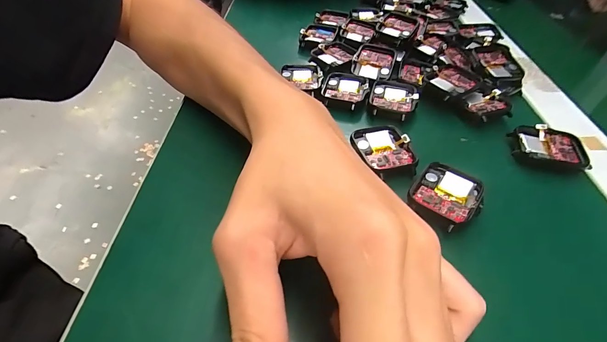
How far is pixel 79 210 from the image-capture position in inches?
42.84

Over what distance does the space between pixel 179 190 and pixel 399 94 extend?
18.7 centimetres

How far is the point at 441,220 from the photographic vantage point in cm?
18.2

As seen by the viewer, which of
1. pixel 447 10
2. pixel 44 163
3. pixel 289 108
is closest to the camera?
pixel 289 108

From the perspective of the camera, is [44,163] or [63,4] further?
[44,163]

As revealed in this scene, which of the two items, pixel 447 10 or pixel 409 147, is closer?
pixel 409 147

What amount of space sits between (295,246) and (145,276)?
92 mm

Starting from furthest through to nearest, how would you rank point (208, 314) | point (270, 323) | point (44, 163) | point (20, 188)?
point (44, 163) → point (20, 188) → point (208, 314) → point (270, 323)

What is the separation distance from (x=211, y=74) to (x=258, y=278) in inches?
5.80

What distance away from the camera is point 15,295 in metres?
0.289

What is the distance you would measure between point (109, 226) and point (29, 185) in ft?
1.238

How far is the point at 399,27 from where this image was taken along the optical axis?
1.089 ft

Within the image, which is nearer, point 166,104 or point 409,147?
point 409,147

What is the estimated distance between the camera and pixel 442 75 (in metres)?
0.276

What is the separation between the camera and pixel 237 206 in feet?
0.421

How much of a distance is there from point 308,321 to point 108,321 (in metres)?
0.093

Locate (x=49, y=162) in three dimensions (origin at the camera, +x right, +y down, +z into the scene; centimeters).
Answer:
(-98.5, -3.5, 125.1)

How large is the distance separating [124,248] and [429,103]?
0.237 m

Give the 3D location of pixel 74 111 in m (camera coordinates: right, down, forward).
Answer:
(-1.013, -0.263, 1.425)

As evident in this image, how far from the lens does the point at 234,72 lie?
0.643ft

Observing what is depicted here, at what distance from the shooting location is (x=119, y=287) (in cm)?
16.1

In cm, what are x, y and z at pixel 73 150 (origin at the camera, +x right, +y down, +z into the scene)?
(-95.8, -8.5, 134.6)

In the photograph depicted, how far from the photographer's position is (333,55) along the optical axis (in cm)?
31.9
